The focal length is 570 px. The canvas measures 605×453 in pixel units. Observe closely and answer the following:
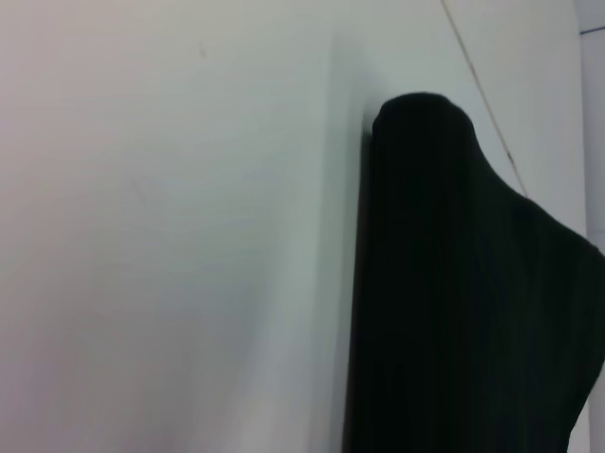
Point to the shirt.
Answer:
(463, 284)

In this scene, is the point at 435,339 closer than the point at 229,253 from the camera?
No

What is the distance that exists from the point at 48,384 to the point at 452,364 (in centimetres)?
13.5

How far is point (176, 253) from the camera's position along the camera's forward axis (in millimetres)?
142

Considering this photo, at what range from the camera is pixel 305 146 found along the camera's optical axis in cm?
20.0

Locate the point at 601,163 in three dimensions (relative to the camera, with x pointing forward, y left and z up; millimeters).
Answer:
(890, -468, 102)

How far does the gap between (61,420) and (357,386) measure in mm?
119

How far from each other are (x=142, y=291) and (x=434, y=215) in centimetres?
12.0

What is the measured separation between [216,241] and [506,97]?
38.8 cm

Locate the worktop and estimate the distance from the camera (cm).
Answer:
(171, 237), 14.1 cm

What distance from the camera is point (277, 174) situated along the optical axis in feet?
0.601

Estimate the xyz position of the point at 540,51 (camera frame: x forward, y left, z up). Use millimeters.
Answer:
(626, -263, 193)

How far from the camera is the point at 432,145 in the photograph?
221 mm

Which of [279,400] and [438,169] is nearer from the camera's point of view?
[279,400]

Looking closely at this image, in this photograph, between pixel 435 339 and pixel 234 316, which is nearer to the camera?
pixel 234 316

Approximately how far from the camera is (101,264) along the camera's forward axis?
12.3 cm

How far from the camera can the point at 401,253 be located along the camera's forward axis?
21.2cm

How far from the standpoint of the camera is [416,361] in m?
0.199

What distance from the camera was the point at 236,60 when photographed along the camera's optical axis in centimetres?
17.0
